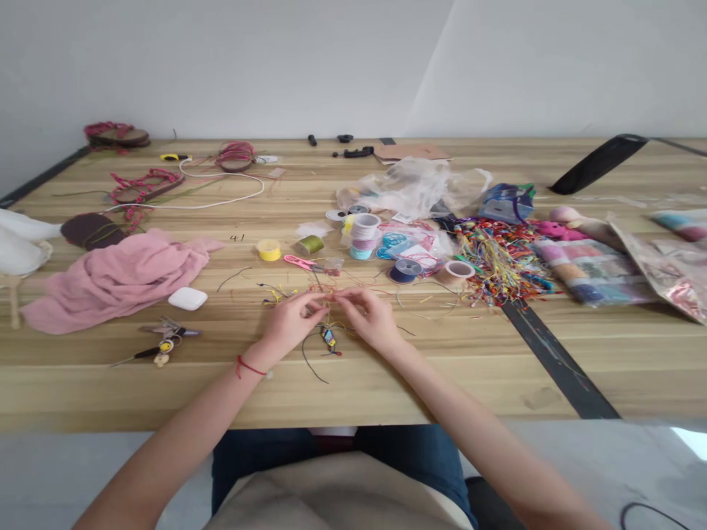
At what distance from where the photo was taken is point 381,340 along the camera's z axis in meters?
0.32

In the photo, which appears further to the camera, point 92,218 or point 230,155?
point 230,155

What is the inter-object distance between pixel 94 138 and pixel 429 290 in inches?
49.78

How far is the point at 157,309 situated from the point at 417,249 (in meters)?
0.52

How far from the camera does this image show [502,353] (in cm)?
40.2

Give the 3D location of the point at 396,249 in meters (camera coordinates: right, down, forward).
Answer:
(0.085, -0.043, 0.517)

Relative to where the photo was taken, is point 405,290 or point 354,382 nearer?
point 354,382

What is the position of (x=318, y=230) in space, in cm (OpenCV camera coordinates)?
(-8.5, -10.6, 53.0)

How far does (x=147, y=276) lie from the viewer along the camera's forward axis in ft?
1.14

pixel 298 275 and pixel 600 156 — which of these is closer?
pixel 298 275

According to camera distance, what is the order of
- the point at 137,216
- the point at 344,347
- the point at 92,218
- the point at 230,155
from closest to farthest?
the point at 344,347 < the point at 92,218 < the point at 137,216 < the point at 230,155

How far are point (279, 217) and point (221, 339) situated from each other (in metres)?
0.40

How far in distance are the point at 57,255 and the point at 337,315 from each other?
626mm

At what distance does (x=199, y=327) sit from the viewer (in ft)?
1.10

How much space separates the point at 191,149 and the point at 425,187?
841 mm

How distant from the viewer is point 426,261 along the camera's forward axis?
50.7 centimetres

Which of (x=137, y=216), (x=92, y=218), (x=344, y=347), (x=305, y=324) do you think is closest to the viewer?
(x=305, y=324)

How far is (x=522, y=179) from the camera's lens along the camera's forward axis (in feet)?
2.77

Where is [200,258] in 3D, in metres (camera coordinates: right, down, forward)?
(-0.313, -0.019, 0.418)

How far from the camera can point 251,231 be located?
1.672 ft

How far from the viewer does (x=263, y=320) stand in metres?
0.37

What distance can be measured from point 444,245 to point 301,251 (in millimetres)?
310

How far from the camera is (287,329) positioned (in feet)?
1.01
